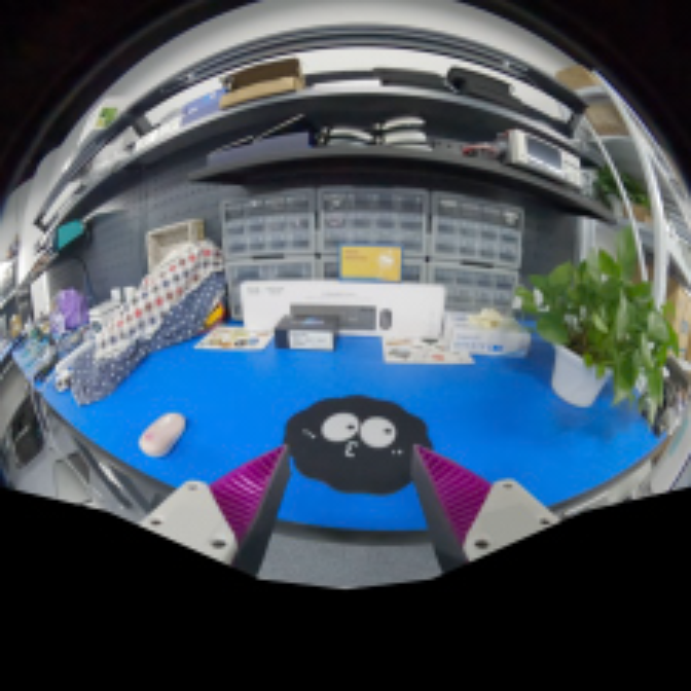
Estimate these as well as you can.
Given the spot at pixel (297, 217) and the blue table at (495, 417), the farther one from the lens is the spot at pixel (297, 217).
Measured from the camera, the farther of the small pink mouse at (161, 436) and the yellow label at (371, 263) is the yellow label.
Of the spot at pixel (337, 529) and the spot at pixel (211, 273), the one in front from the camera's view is the spot at pixel (337, 529).
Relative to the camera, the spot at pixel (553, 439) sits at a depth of 0.327 m.
